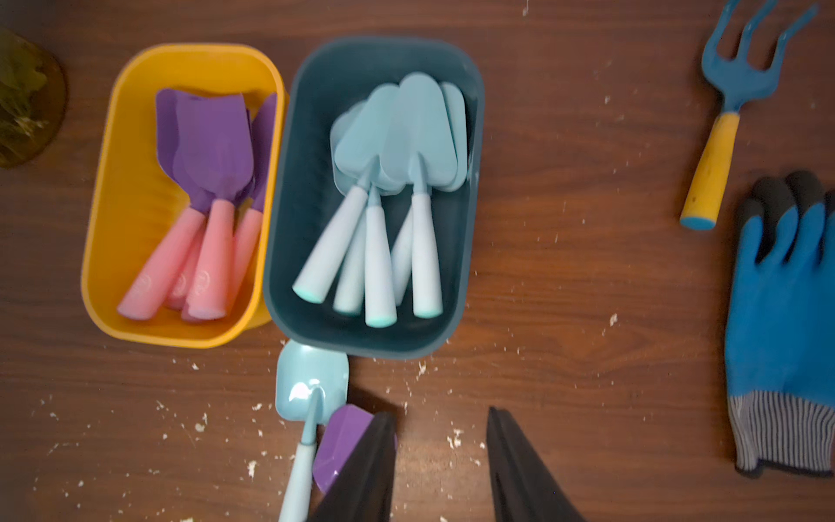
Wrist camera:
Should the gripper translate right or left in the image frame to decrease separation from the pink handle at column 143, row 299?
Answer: left
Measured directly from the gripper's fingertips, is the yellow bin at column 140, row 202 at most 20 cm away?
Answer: no
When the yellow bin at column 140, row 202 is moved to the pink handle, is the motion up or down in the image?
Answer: down
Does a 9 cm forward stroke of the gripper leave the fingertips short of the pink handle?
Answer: yes
